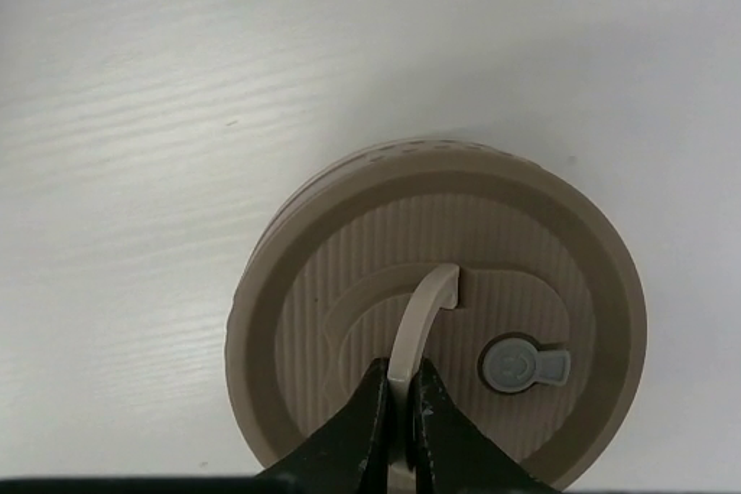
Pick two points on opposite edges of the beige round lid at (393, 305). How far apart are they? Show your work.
Real size ≈ 10.8 cm
Endpoints: (235, 294), (644, 324)
Size in pixels = √((644 - 235)² + (324 - 294)²) = 410 px
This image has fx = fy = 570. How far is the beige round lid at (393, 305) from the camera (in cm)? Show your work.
Depth = focal length × real size / size in pixels = 570 × 10.8 / 410 = 15.0 cm
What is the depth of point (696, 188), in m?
0.208
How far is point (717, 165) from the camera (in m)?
0.206
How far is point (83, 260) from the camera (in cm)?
19.2
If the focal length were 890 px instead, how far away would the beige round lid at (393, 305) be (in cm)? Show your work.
Depth = focal length × real size / size in pixels = 890 × 10.8 / 410 = 23.4 cm
